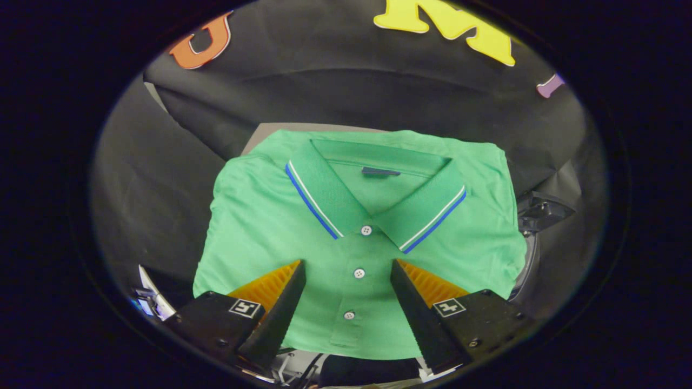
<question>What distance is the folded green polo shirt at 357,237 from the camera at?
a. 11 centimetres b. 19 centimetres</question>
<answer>b</answer>
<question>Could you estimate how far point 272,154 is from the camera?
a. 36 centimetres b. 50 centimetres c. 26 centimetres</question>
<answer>c</answer>
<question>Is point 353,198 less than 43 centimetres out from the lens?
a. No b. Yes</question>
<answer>b</answer>
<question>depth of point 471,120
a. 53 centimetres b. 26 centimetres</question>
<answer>a</answer>
